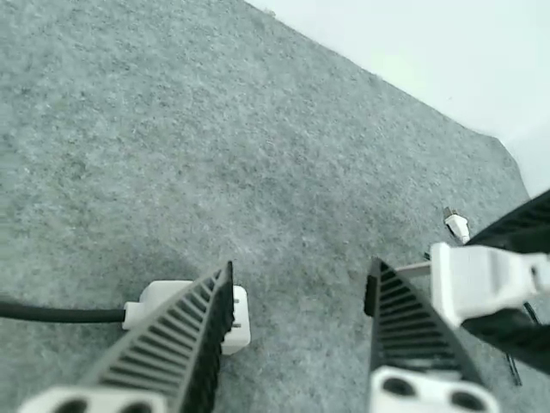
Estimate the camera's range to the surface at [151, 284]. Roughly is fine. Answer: 16 cm
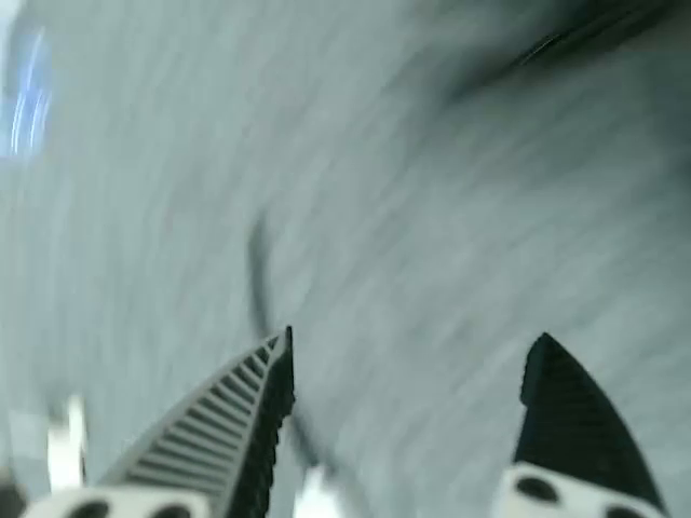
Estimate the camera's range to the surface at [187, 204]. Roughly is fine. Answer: 27 cm
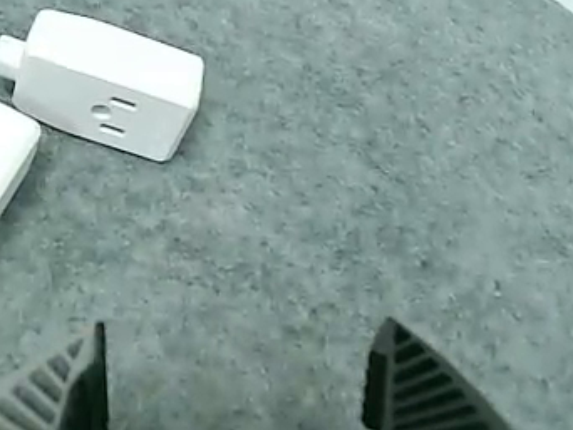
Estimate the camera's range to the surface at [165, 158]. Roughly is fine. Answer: 19 cm
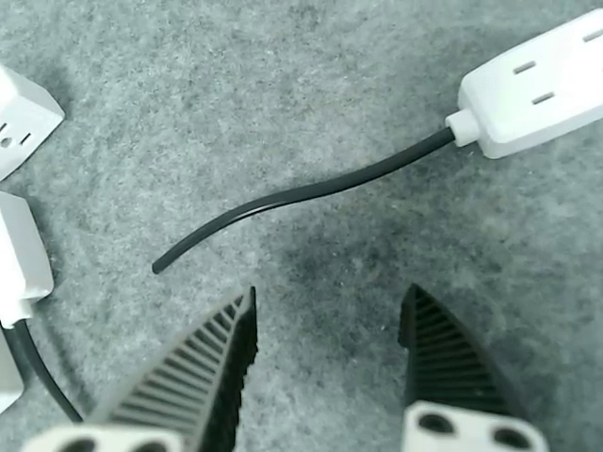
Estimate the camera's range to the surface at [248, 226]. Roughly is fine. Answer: 15 cm
